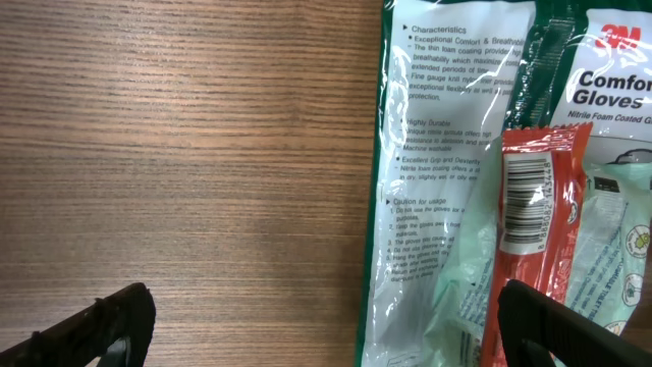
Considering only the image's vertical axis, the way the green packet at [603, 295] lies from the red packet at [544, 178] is down.
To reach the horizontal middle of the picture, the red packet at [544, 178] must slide left.
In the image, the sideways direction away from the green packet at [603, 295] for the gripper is left.
